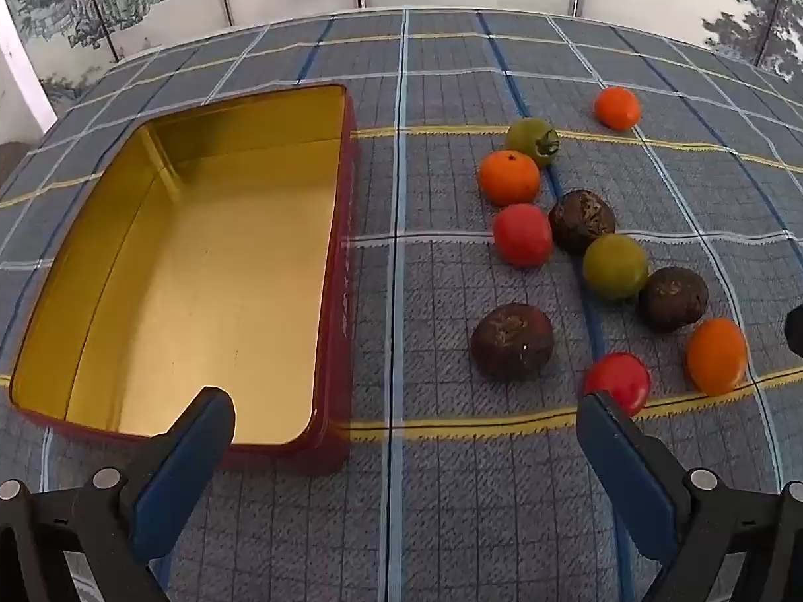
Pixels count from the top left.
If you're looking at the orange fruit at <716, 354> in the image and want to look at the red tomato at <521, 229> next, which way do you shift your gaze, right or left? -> left
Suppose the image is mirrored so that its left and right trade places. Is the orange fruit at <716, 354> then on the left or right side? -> left
